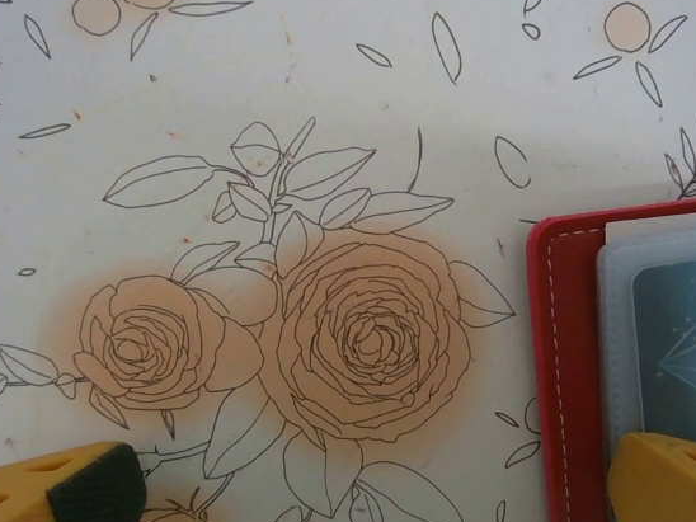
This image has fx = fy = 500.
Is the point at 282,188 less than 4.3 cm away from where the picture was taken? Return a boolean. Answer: False
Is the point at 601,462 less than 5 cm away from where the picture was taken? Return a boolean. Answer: False
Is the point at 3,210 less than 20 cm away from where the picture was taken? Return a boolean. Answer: True
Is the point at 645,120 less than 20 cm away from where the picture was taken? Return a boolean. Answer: True
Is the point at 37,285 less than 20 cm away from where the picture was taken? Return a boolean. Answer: True
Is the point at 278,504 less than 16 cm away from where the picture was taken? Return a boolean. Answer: True
